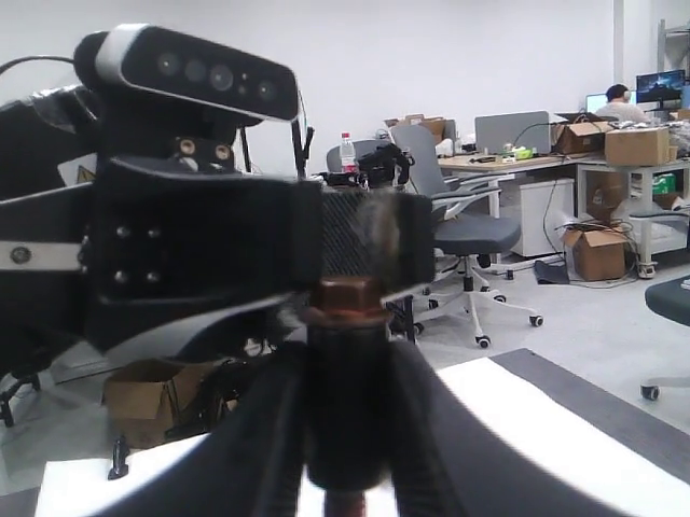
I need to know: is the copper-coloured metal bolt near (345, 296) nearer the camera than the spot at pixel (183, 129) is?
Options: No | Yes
Yes
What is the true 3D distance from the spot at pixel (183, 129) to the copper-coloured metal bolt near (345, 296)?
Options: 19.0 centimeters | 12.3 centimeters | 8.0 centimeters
12.3 centimeters
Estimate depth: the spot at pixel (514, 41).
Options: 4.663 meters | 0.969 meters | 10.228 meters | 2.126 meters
4.663 meters
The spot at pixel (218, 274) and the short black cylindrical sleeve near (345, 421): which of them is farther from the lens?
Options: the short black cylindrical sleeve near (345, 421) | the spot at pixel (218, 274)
the spot at pixel (218, 274)
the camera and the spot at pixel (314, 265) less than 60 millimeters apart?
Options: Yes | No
No
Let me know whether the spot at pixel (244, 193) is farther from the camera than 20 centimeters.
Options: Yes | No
No
